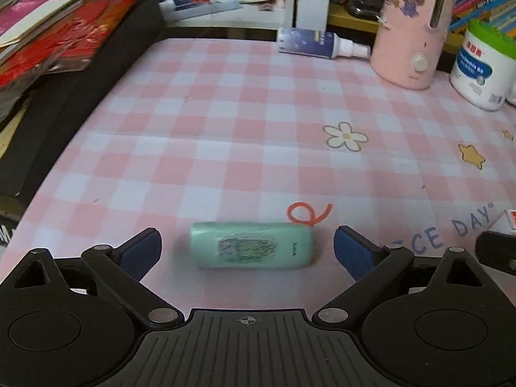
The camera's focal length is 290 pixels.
check: width of the mint green case at 279,245 < 1cm? (yes/no)
=> no
Tell which is farther away: the green lid at 482,31 or the mint green case at 279,245.
=> the green lid
Along its longest axis, how long is the mint green case at 279,245?
=> 6.5cm
